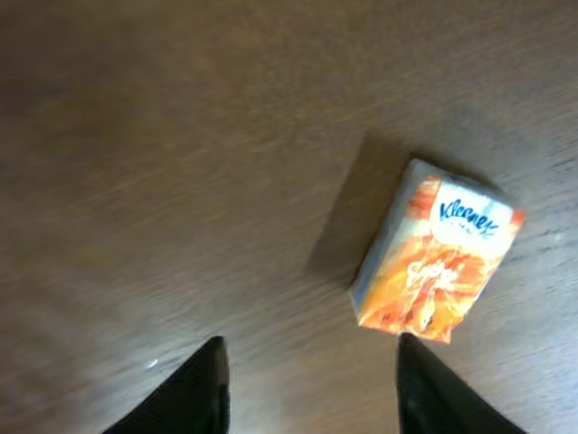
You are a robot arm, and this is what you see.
Operator: how far away is pixel (482, 33) from the camera in this shot
Tell me briefly.
Robot: 0.145 m or so.
Operator: Distance, pixel (210, 404) to pixel (189, 280)? Tell me briefly.
Robot: It comes to 0.116 m.
Operator: Guess how far pixel (42, 135) is from the lens. Tell me briefly.
Robot: Close to 0.161 m.
Operator: Next: depth of pixel (189, 280) minus depth of pixel (210, 404). Tell me briefly.
Robot: I'd say 0.111 m.
Operator: Work out how far pixel (542, 139) is from the camera's viewpoint. Tell me briefly.
Robot: Close to 0.163 m.
Operator: Is the separation between pixel (214, 22) and the camera under 0.19 m? (yes/no)
Robot: yes
